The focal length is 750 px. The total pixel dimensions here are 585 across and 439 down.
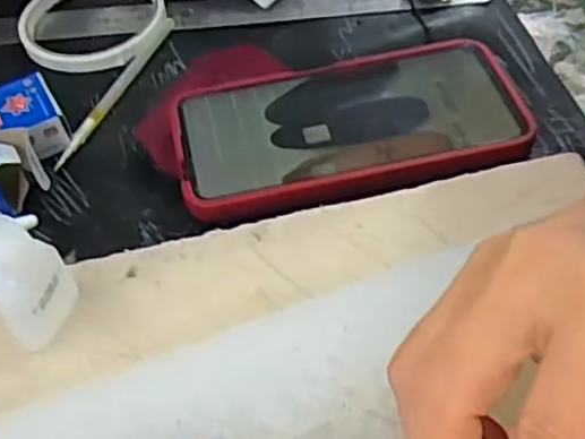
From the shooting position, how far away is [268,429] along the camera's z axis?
0.766ft

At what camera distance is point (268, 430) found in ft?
0.764

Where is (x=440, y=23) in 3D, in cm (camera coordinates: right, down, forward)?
(8.5, -11.3, 43.3)

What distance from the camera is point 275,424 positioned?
9.24 inches

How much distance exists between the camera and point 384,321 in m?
0.253

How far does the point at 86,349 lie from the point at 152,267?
4.2 centimetres

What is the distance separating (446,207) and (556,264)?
12.6 centimetres

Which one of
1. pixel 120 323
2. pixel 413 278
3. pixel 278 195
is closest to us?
pixel 413 278

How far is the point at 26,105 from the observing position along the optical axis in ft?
1.216

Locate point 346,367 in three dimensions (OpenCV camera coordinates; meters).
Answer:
(0.018, 0.048, 0.246)

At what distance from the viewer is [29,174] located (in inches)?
14.07

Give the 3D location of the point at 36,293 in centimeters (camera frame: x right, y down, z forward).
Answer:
(-9.1, 2.6, 26.3)

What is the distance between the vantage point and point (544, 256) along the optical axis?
7.51 inches

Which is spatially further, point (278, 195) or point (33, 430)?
point (278, 195)

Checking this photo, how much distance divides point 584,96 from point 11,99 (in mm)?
1381

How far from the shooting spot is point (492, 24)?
1.396 feet

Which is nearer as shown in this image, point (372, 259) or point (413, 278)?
point (413, 278)

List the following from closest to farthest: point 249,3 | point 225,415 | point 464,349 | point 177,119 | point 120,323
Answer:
point 464,349, point 225,415, point 120,323, point 177,119, point 249,3

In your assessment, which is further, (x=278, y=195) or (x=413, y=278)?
(x=278, y=195)

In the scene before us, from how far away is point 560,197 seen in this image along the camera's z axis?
309 mm

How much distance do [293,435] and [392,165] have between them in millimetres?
148

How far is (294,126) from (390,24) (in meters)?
0.115

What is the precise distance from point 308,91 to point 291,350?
0.165 meters
